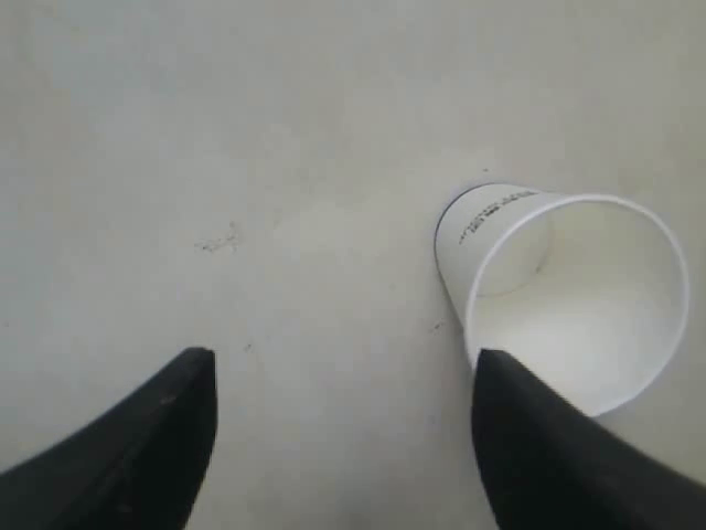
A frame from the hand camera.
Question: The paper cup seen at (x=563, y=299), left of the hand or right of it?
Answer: Right, judging by the image.

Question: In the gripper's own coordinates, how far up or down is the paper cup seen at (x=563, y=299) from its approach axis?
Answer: Move 2.7 cm down.

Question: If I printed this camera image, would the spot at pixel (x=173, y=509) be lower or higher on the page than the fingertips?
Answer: In the camera image, the spot at pixel (x=173, y=509) appears lower than the fingertips.

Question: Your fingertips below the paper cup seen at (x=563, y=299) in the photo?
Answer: Yes.

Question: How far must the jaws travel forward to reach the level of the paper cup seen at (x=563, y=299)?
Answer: 9.6 cm ahead.

